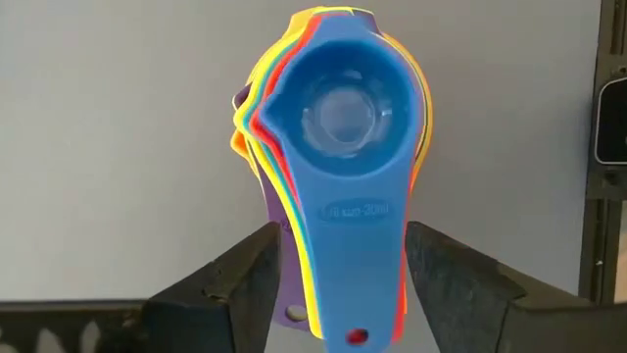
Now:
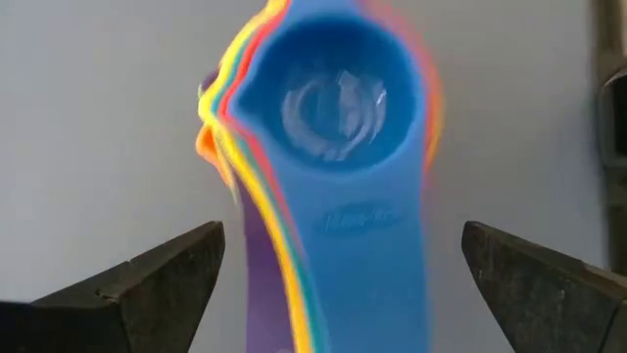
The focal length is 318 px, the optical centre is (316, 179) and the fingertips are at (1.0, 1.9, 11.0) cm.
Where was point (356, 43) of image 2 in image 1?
[363, 62]
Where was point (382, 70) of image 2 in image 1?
[381, 88]
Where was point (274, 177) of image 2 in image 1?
[292, 178]
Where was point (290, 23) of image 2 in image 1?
[310, 48]
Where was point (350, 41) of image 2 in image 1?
[358, 60]
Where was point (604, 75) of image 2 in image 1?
[602, 80]
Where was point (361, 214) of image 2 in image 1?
[358, 208]
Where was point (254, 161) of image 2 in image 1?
[276, 164]
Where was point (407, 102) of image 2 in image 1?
[400, 117]
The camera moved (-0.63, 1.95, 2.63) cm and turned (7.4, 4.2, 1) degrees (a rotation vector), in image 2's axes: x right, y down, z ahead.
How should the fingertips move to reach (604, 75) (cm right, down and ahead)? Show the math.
In image 1: (602, 80)
Lens distortion: small
With the camera's turn undone = (602, 80) rotated by (-7.4, -4.2, -1) degrees = (553, 124)
Parallax in x = 553 - 604 = -51 px
Pixels from centre = 553 - 316 = 237 px
Depth = (focal length · move right - pixels from centre · move ahead) / parallax = (318 · (-0.63) - 237 · 2.63) / (-51) = (-200.34 - 623.31) / (-51) = -823.65 / (-51) = 16.1 cm
Right of the camera ≈ 14.8 cm
Down from the camera ≈ -5.3 cm
From the fingertips = (right, down, depth) - fingertips = (14.8, -5.3, 16.1) - (1.0, 1.9, 11.0) = (13.8, -7.2, 5.1) cm
Between the fingers? no
